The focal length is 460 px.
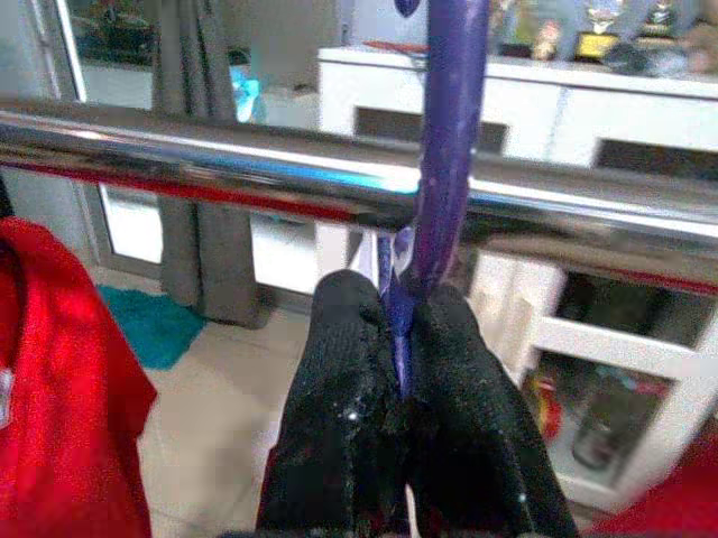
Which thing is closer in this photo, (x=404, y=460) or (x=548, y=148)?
(x=404, y=460)

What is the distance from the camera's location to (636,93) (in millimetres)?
557

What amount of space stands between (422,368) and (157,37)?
47.05 inches

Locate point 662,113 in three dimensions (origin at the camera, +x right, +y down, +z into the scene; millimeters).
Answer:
(374, -185, 559)

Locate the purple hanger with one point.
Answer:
(445,135)

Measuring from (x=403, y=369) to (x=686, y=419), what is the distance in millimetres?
886

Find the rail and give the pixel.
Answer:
[223,161]

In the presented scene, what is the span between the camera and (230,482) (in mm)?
951

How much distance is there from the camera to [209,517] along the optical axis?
0.879 m

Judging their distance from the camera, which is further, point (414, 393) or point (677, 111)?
point (677, 111)

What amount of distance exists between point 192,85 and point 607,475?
1.204 metres

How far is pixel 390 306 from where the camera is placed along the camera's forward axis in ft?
0.253

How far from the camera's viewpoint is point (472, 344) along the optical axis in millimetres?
69

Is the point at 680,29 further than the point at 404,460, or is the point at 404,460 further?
the point at 680,29

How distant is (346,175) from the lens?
3.75 inches

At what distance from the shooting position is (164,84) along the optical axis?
3.443ft

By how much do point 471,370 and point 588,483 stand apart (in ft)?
3.336

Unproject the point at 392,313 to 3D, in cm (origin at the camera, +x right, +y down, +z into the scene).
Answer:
(0.5, 0.8, 7.6)

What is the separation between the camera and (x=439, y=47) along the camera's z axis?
0.160 ft
